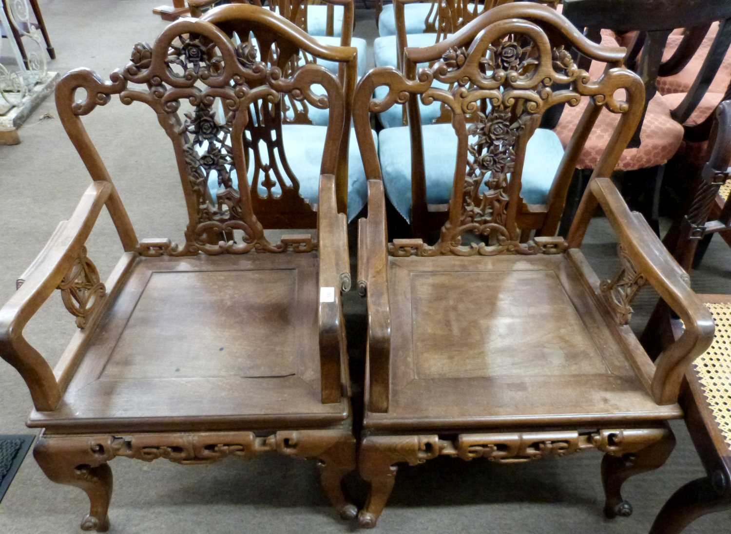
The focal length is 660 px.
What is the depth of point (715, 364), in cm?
125.8
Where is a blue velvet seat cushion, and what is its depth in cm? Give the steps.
Location: (447, 159)
Opposite edges: (381, 165), (559, 162)
Apparent size = √((559 − 381)² + (165 − 162)²) = 178 px
Real size ≈ 45.5 cm
Depth = focal length × real size / apparent size = 660 × 45.5 / 178 = 168.7 cm
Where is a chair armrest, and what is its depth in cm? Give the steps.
Location: (375, 295)
Opposite edges: (373, 180), (379, 412)
Apparent size = √((379 − 373)² + (412 − 180)²) = 232 px
Real size ≈ 40.4 cm
Depth = focal length × real size / apparent size = 660 × 40.4 / 232 = 114.9 cm
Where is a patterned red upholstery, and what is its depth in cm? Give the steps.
Location: (650, 135)
Opposite edges: (564, 109), (677, 148)
Apparent size = √((677 − 564)² + (148 − 109)²) = 120 px
Real size ≈ 32.1 cm
Depth = focal length × real size / apparent size = 660 × 32.1 / 120 = 176.6 cm
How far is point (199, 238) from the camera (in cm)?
146.8
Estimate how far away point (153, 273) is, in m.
1.44
